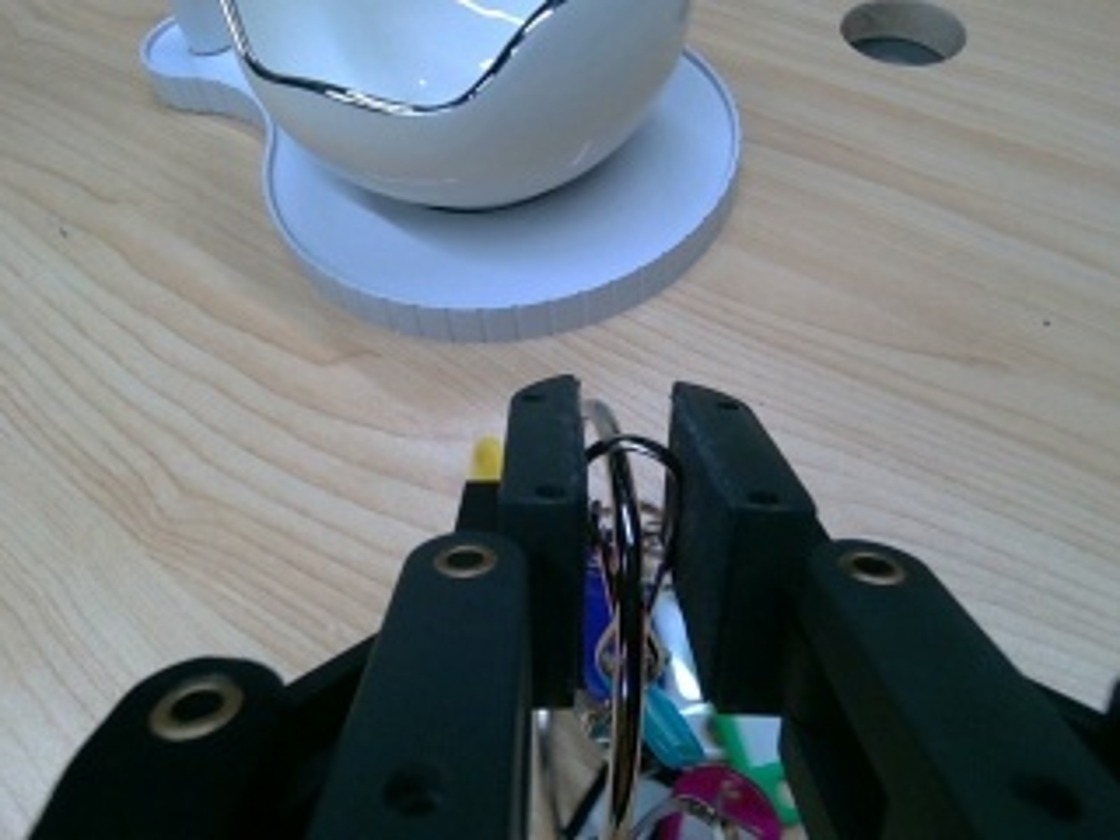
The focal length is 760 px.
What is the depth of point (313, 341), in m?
0.242
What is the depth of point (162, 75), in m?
0.306
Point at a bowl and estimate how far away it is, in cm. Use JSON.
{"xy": [463, 99], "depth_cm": 18.5}
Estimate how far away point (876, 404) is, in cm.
21.5
